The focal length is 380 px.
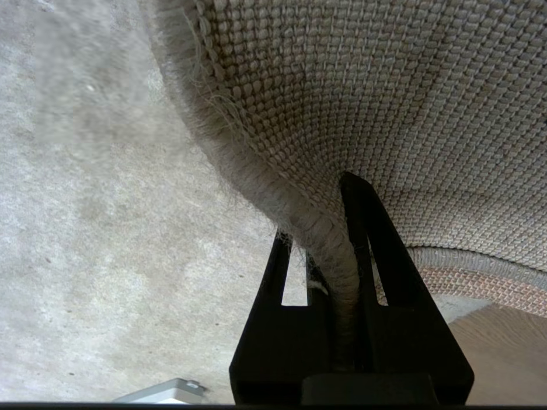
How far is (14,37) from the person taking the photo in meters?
0.187

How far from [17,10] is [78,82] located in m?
0.038

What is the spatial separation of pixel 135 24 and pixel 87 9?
0.066ft

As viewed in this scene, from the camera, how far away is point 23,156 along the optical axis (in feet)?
0.816

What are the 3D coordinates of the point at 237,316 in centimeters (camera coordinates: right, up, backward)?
(-3.5, -11.4, -39.3)

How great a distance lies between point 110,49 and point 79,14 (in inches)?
0.71

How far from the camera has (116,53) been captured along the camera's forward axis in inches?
7.48

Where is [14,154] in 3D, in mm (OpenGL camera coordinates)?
(-161, 31, -248)

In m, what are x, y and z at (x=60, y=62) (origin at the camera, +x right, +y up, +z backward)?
(-0.105, 0.070, -0.195)

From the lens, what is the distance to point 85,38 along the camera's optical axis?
0.185m

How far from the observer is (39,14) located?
17.8 centimetres

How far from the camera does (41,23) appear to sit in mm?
181

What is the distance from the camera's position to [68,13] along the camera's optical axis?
0.579 ft

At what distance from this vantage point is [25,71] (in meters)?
0.201

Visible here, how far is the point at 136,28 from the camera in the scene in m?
0.180
